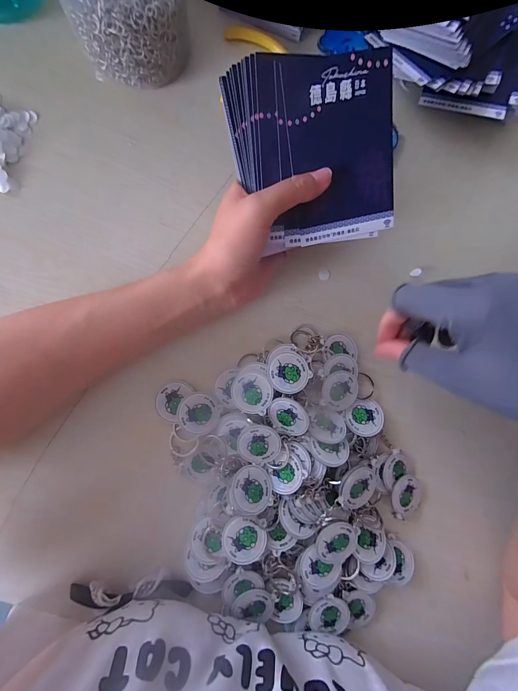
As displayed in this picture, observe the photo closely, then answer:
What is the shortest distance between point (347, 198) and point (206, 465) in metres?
0.231

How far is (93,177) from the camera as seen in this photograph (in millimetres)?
251

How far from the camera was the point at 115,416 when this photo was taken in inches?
9.64

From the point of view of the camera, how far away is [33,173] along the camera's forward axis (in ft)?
0.795

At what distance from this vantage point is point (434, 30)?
249mm

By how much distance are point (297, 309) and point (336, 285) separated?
1.71 inches

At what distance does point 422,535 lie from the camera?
0.273 m

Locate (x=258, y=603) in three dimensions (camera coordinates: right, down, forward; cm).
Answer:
(-0.1, 20.4, 24.2)

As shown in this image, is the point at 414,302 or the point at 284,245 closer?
the point at 414,302

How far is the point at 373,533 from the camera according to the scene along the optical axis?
251 mm

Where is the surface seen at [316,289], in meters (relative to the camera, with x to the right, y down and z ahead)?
(0.050, -0.049, 0.268)

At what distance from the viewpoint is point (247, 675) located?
17.9 centimetres

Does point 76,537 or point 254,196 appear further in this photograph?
point 76,537

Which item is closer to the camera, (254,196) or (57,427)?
(254,196)

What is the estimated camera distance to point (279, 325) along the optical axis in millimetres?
259

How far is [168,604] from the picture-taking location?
0.215 m

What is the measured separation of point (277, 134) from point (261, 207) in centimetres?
5.1

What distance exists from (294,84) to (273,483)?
275 mm

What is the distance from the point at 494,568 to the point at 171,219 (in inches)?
16.33

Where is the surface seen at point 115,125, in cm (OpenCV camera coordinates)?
(-11.8, -18.1, 25.2)

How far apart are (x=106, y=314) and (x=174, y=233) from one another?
0.313ft
